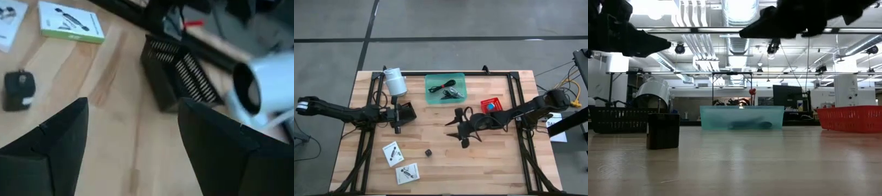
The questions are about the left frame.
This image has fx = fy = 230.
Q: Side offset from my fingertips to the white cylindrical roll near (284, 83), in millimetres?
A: Right 273 millimetres
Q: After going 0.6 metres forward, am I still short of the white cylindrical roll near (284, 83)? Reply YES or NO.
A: NO
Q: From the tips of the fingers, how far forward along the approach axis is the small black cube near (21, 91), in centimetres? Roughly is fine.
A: 13 centimetres
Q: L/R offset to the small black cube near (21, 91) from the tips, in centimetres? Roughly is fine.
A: Left 12 centimetres
